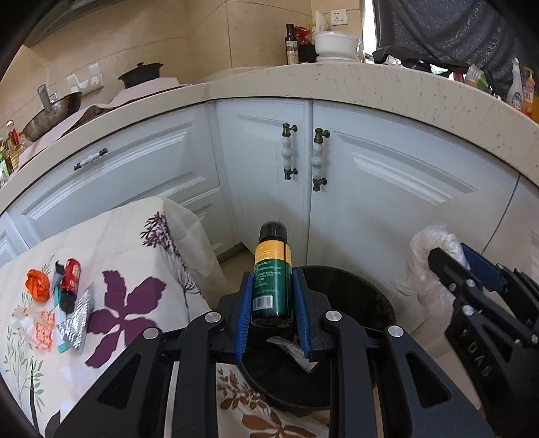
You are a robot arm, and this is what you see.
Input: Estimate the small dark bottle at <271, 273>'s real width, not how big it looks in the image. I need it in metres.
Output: It's about 0.022 m across.
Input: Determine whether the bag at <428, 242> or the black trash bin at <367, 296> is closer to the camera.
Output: The bag, I think.
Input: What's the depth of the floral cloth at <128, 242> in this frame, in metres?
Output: It's roughly 0.218 m from the lens.
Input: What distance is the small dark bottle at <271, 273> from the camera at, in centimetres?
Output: Roughly 11.2 cm from the viewpoint.
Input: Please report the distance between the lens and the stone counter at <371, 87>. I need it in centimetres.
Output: That's 19.0 cm.
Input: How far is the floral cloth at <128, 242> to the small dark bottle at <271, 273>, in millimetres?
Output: ~213 mm
